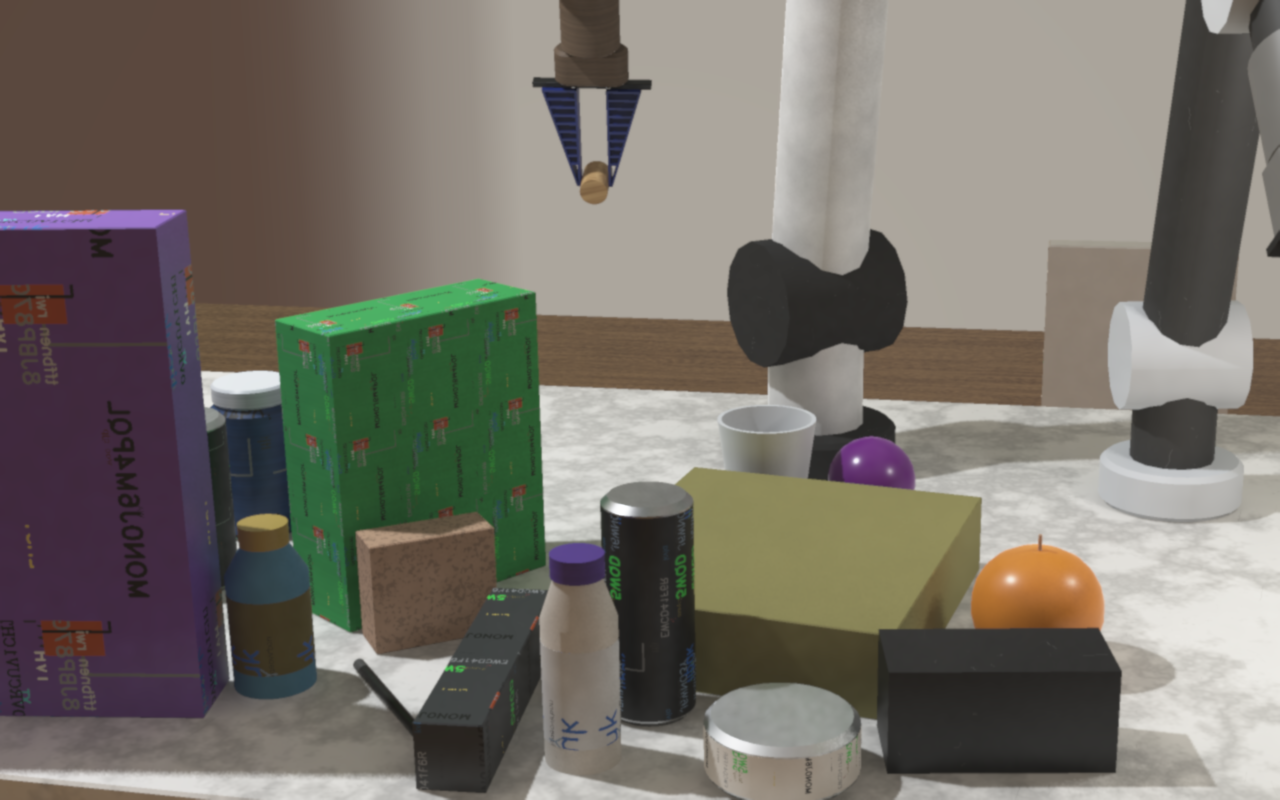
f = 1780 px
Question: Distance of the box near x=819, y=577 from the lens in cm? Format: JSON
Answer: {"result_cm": 109.4}

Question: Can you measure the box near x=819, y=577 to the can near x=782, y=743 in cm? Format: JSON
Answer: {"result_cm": 18.5}

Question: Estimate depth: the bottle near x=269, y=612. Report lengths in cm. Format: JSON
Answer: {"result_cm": 105.5}

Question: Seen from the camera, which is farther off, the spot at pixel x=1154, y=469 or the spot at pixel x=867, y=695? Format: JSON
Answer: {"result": "spot at pixel x=1154, y=469"}

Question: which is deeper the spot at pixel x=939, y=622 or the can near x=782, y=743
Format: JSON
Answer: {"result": "spot at pixel x=939, y=622"}

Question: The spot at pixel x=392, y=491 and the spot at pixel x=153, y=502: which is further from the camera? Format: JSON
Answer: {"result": "spot at pixel x=392, y=491"}

